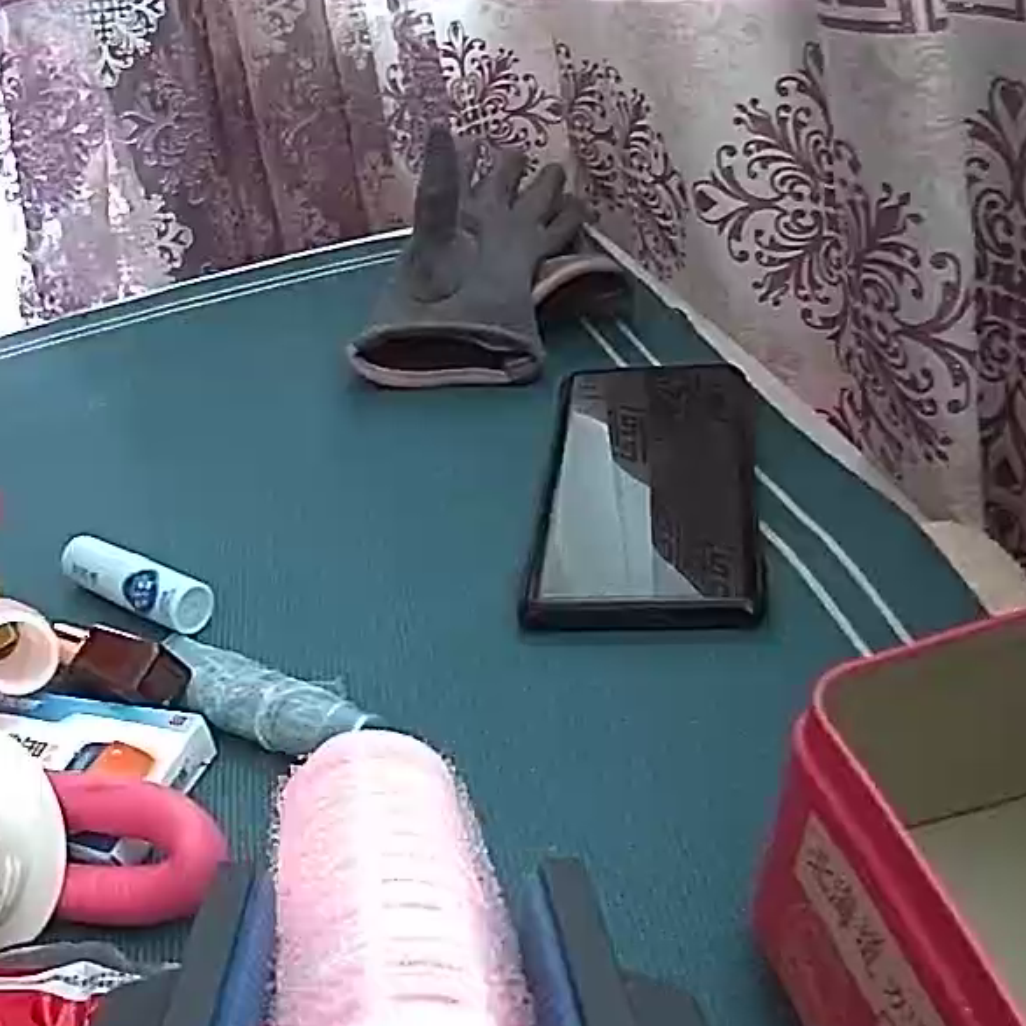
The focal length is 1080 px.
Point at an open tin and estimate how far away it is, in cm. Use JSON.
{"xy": [871, 874], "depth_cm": 16.5}
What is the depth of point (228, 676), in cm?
32.2
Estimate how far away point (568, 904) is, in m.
0.108
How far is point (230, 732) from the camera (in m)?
0.314
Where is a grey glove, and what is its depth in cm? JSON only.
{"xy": [468, 282], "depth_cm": 49.6}
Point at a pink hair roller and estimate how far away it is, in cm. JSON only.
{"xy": [394, 949], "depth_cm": 10.6}
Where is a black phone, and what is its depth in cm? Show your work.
Pixel: (641, 505)
Endpoints: (538, 500), (756, 493)
Span in the image = sqrt((756 - 538)**2 + (500 - 493)**2) = 218 px
Actual span ~ 7.7 cm
Depth = focal length * actual span / span in the image = 1080 * 7.7 / 218 = 38.1 cm
